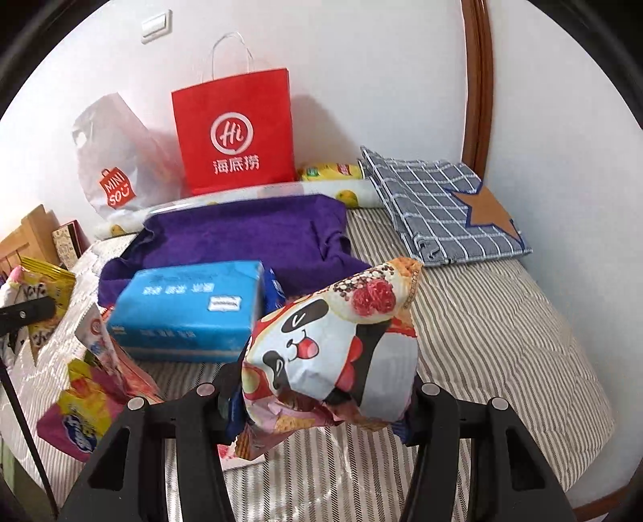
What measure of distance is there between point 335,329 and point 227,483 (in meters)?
0.160

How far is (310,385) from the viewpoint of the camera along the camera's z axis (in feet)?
0.213

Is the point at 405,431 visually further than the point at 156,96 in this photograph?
No

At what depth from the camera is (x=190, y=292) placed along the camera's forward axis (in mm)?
196

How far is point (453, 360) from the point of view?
20.1cm

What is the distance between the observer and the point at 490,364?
0.622 ft

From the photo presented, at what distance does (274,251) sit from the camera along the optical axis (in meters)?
0.337

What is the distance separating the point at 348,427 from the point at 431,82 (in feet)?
2.277

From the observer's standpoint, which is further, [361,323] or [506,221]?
[506,221]

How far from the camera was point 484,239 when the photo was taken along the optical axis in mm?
318

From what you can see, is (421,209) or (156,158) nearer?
(421,209)

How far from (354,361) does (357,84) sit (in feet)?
1.958

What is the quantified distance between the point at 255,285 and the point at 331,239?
4.84 inches

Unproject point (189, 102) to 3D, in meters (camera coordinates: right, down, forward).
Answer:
(-0.238, -0.329, 0.326)

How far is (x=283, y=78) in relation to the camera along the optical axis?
315 mm

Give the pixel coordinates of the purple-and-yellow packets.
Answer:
[80,410]

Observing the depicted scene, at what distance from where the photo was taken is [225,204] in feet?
1.327

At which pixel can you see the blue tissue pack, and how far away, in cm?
[188, 309], 18.3 cm

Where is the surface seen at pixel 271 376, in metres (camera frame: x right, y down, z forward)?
(-0.014, 0.029, 0.070)

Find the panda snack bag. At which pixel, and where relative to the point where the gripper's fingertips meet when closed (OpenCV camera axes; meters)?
(333, 353), offset (0.003, -0.016, -0.062)
